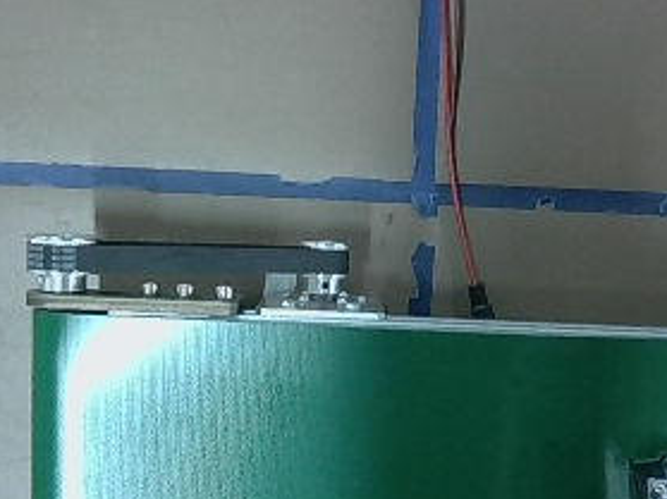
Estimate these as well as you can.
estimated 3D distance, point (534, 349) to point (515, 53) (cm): 13.6
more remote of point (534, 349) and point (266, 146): point (266, 146)
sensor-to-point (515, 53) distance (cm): 47.9
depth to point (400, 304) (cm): 48.8
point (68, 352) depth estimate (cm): 41.8
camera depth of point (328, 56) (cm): 48.1
